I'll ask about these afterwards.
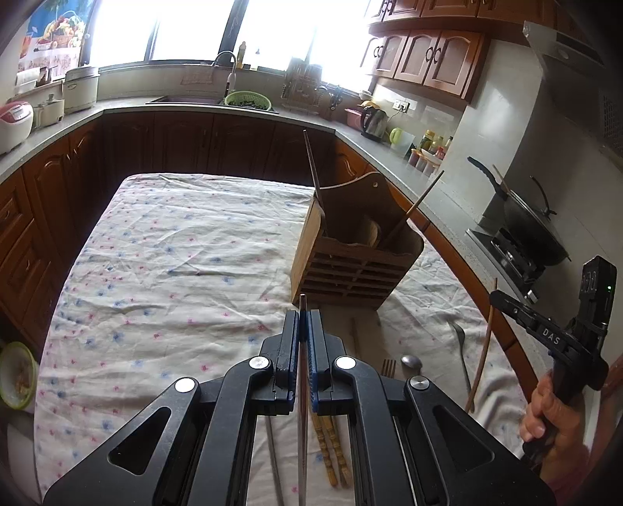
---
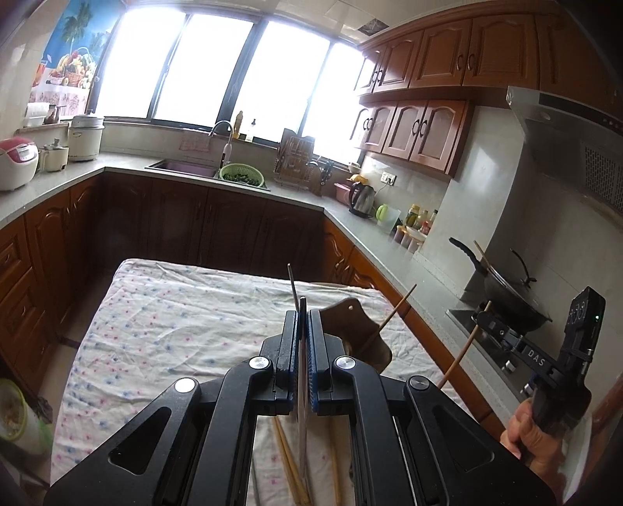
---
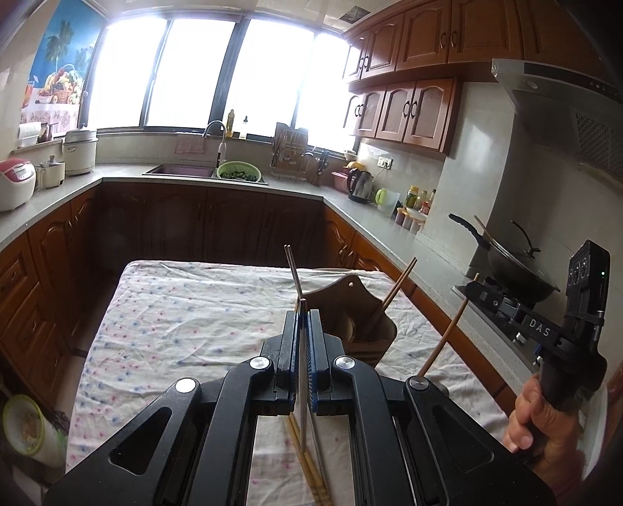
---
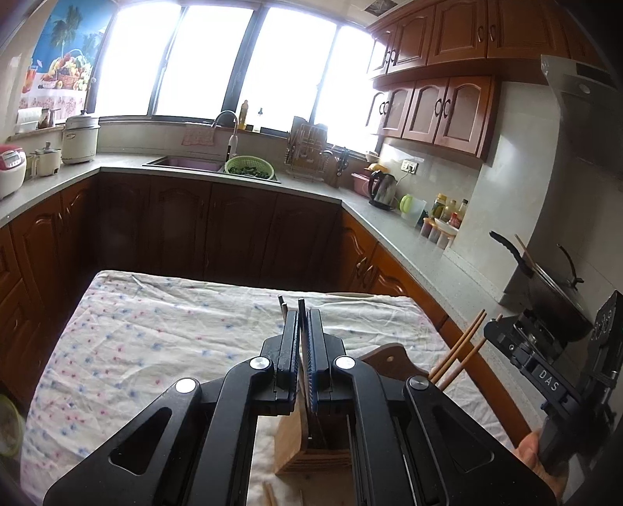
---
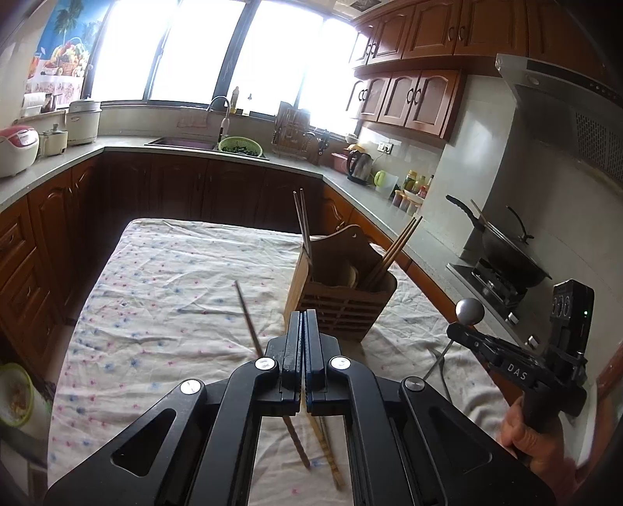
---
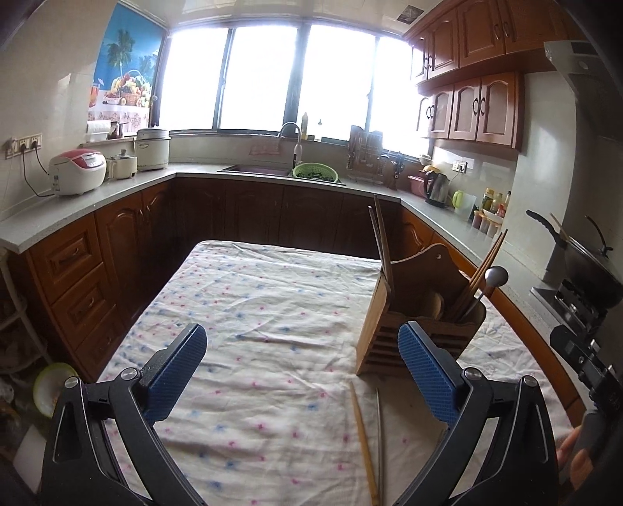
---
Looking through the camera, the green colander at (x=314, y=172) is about 64.5 in away.
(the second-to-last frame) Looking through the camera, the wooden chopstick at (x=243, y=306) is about 15.7 in away.
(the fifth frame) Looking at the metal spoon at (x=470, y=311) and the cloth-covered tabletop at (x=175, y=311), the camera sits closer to the metal spoon.
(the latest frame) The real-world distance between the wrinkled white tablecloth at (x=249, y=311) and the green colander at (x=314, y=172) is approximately 56.6 in.
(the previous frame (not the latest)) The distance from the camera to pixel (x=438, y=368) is 14.9 in.
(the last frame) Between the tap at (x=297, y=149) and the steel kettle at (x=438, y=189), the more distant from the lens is the tap.
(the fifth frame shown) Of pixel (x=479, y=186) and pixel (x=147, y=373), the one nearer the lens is pixel (x=147, y=373).
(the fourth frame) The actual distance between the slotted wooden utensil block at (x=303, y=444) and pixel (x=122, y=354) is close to 11.5 in.
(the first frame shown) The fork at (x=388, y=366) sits 10.6 in from the camera.
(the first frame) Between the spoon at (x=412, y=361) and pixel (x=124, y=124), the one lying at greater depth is pixel (x=124, y=124).
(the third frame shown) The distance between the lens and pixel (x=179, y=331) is 15.1 in.
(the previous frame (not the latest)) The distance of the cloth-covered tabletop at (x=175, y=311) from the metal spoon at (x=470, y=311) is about 15.7 in.
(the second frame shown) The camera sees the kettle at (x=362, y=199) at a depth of 62.1 in.
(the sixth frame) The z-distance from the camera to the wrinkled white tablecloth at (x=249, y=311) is 15.3 in.
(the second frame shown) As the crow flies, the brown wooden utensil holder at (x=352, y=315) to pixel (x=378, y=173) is 72.2 in.
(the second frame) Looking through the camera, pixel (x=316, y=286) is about 27.1 in away.
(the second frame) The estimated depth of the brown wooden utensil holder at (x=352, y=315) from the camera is 13.5 in.
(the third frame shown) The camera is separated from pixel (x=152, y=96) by 55.8 in.
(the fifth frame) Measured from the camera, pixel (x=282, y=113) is 61.2 in away.
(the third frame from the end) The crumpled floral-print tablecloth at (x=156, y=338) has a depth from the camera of 12.2 in.
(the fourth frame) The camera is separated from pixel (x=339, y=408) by 2.7 in.
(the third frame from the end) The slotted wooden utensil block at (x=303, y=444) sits 5.2 in from the camera.
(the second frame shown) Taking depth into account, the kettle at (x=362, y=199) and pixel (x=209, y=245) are 41.5 in apart.
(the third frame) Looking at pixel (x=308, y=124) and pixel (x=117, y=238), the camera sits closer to pixel (x=117, y=238).
